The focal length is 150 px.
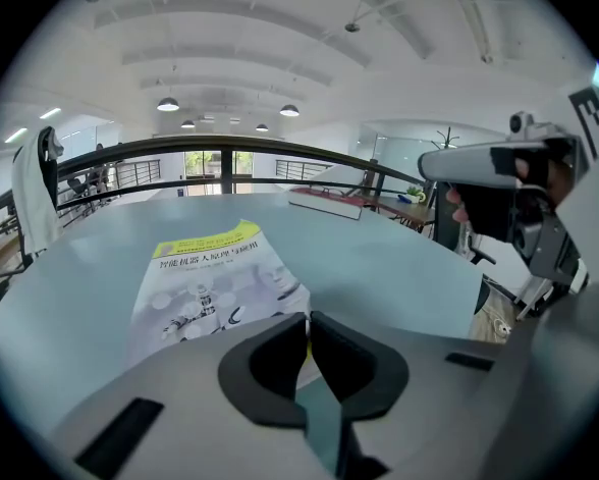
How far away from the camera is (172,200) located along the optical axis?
526mm

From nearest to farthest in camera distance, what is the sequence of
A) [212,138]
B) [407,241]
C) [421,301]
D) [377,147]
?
[421,301]
[407,241]
[212,138]
[377,147]

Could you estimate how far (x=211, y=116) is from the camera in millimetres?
4154

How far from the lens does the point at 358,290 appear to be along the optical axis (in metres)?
0.215

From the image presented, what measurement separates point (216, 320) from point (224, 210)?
1.278 feet

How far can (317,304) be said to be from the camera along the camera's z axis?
18.9 cm

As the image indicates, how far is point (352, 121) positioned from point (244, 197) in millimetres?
4176

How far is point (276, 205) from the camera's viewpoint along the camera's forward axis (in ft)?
1.841

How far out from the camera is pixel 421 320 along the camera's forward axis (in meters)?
0.164

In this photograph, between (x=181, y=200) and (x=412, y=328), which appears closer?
(x=412, y=328)

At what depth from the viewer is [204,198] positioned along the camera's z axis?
1.863 ft

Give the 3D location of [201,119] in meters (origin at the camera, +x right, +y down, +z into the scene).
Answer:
(-3.516, -4.210, 4.077)

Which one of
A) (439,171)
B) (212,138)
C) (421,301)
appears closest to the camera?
(439,171)

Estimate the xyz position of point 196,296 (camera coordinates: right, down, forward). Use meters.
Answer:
(-0.128, 0.069, 0.164)

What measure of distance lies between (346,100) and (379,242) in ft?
15.501

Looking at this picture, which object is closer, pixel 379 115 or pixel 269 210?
pixel 269 210

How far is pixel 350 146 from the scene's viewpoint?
3.735 metres

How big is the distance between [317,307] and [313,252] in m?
0.131

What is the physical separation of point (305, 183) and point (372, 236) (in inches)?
29.14

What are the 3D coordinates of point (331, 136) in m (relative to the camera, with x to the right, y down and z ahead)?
(0.912, -3.064, 3.939)

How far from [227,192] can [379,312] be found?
89.0 centimetres

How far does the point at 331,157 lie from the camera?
3.194ft

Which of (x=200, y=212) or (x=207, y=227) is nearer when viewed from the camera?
(x=207, y=227)
